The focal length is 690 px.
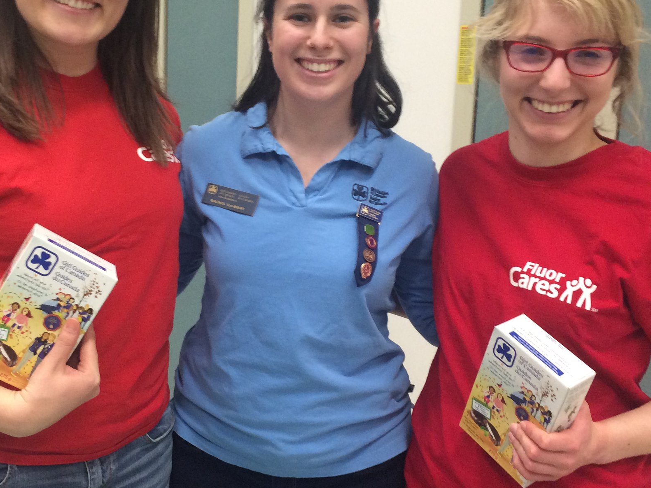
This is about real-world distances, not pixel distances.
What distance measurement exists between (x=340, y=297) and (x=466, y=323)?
0.68ft

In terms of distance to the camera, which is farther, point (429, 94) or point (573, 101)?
point (429, 94)

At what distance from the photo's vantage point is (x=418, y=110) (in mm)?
2081

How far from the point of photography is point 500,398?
1025mm

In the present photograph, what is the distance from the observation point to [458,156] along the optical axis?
1260 millimetres

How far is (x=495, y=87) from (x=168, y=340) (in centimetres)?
73

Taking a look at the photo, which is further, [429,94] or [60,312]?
[429,94]

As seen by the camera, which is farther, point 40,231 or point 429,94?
point 429,94

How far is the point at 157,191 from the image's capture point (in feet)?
3.68

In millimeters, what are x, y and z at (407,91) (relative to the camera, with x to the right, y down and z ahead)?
(243, -459, 2086)

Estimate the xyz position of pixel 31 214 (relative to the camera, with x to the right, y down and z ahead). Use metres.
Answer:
(-0.42, -0.04, 0.95)

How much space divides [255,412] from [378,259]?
1.10 feet

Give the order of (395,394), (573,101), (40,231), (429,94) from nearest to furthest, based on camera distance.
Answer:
(40,231), (573,101), (395,394), (429,94)

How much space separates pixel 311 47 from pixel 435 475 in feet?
2.42

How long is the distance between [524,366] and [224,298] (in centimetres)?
51

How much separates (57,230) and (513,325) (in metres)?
0.66

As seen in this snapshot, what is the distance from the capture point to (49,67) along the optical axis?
1.08 m

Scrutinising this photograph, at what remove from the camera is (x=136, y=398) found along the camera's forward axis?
3.70 ft

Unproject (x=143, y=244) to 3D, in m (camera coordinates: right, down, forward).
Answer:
(-0.29, 0.00, 1.09)

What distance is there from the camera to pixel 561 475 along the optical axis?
101 centimetres

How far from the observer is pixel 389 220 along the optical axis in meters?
1.23

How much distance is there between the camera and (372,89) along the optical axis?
136 cm

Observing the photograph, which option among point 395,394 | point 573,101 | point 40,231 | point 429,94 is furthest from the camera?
point 429,94
